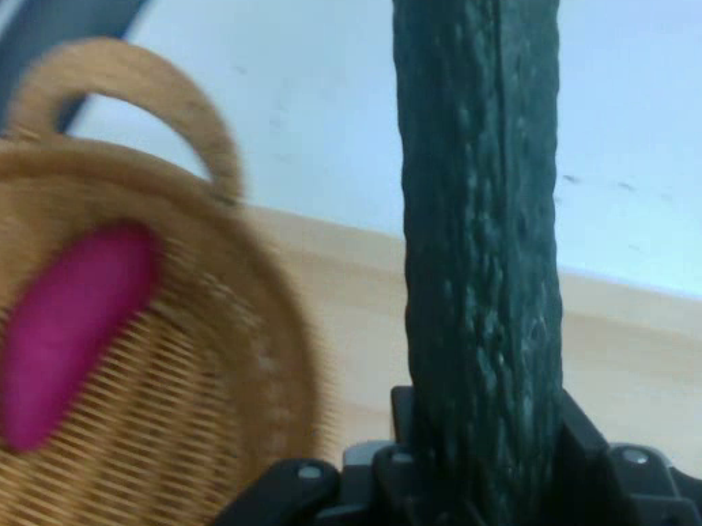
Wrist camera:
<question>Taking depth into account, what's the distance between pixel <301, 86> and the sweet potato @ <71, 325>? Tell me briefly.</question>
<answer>Estimated: 7.3 inches.</answer>
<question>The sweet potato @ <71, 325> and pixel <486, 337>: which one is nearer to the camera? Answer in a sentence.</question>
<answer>Pixel <486, 337> is in front.</answer>
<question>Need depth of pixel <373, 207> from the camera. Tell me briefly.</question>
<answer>Estimated at 16.9 inches.</answer>
